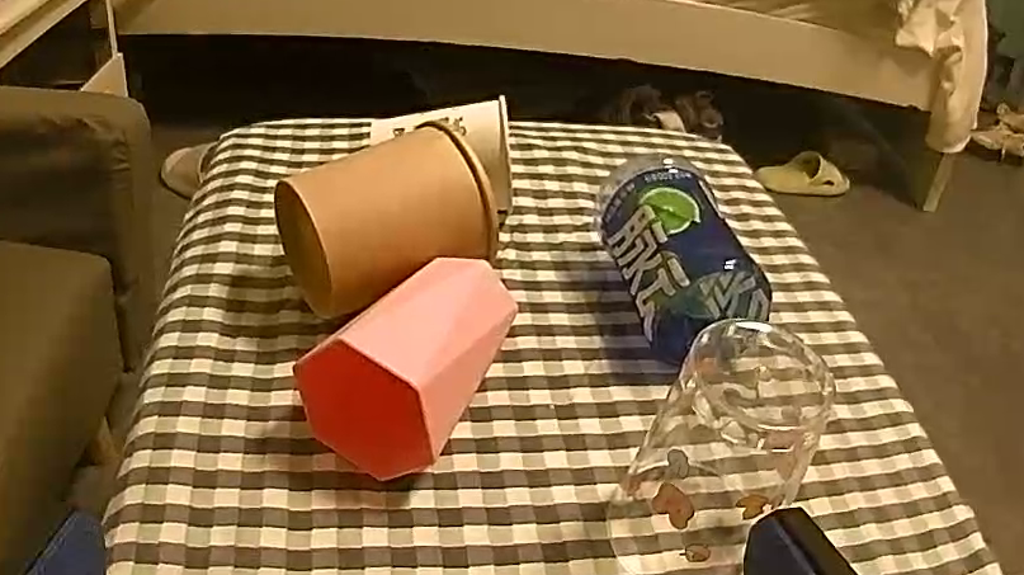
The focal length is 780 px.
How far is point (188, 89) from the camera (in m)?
1.703
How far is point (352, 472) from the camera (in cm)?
32.1
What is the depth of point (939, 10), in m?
1.270
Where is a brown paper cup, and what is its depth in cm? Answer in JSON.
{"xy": [363, 220], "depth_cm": 35.6}
